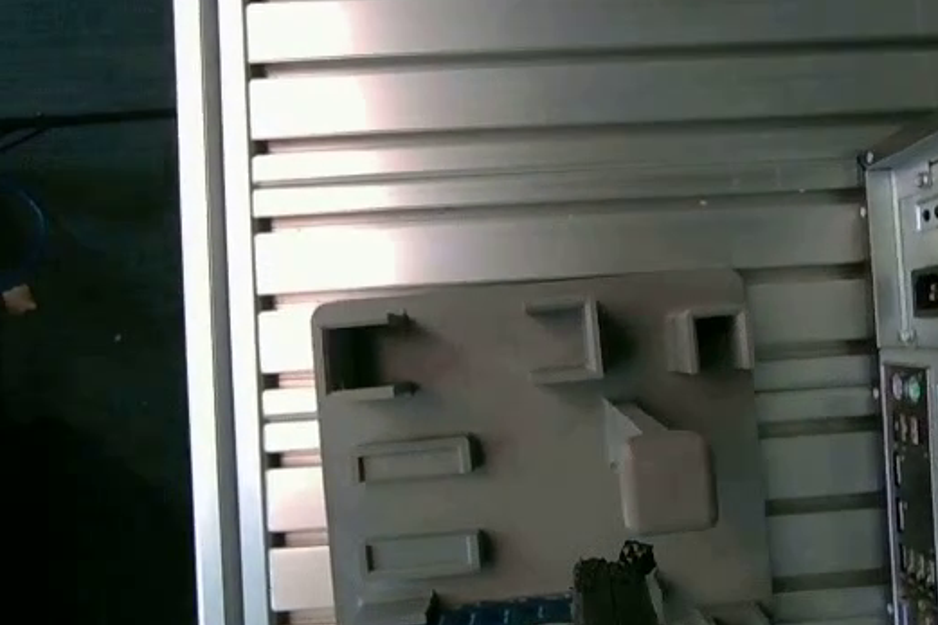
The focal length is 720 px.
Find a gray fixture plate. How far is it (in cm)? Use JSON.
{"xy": [537, 499], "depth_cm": 35.4}
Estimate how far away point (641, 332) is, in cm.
35.9
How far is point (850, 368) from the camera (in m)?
0.37
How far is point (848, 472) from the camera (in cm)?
36.7
